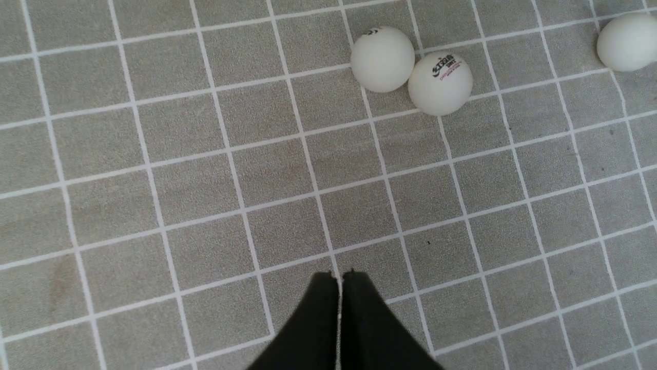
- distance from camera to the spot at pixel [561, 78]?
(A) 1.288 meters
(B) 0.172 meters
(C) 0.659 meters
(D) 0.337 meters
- D
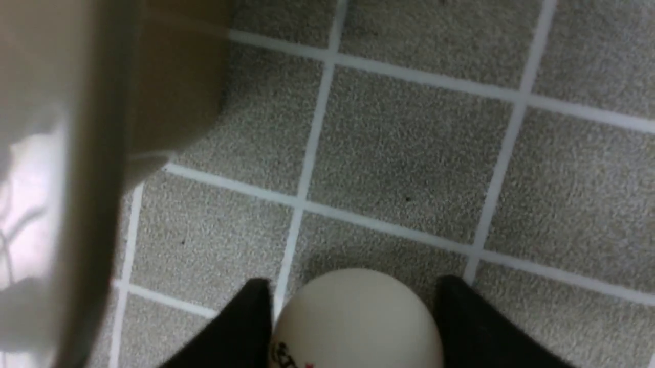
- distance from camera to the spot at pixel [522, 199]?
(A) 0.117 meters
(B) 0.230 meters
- A
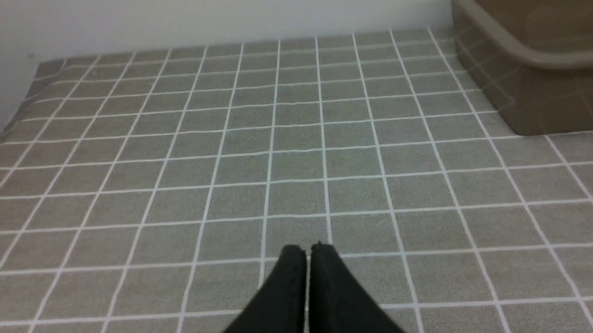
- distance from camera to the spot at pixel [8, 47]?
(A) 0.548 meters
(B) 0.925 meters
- A
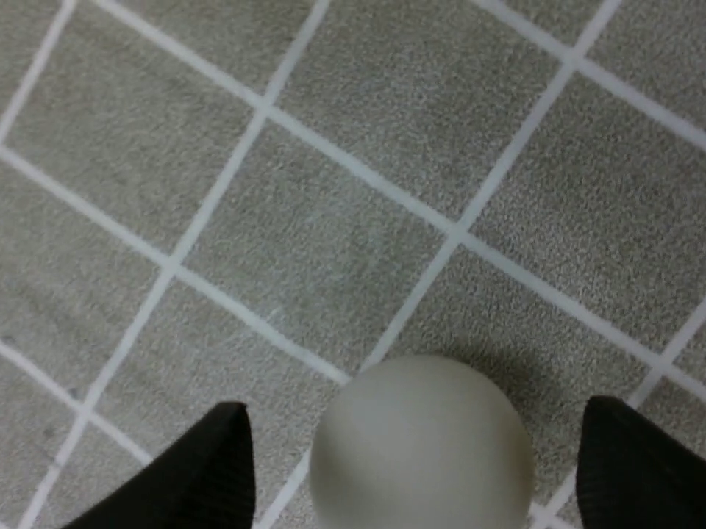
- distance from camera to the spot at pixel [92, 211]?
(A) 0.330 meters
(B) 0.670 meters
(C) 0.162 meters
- C
